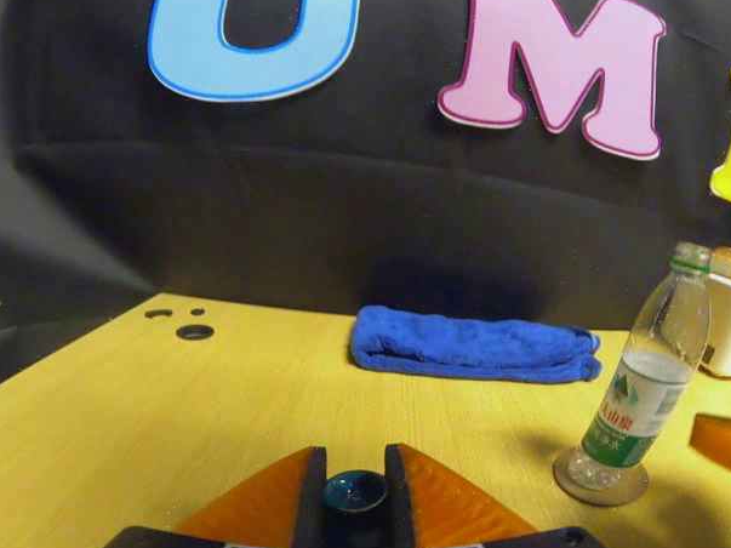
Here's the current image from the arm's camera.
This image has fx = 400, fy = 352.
- what's the real distance the wooden table at column 153, row 423 to the bottle at column 644, row 381
Options: 92 mm | 391 mm | 149 mm | 242 mm
- 391 mm
- Compute the depth of the folded blue towel at column 474, row 344 in camera coordinates.
Options: 339 mm | 483 mm
- 483 mm
- Please tell me whether the bottle at column 644, row 381 or the wooden table at column 153, row 423 is farther from the camera.
Options: the wooden table | the bottle
- the wooden table
- Work out which of the coaster at column 601, row 481 and the dark teal teacup lid at column 355, row 494 is closer to the camera.
Options: the coaster | the dark teal teacup lid
- the dark teal teacup lid
- Of the surface at column 515, row 40 and the surface at column 120, row 460, which sits deeper in the scene?
Options: the surface at column 120, row 460 | the surface at column 515, row 40
- the surface at column 515, row 40
- Camera distance of the surface at column 398, row 135?
Options: 455 mm | 1591 mm | 851 mm
- 455 mm
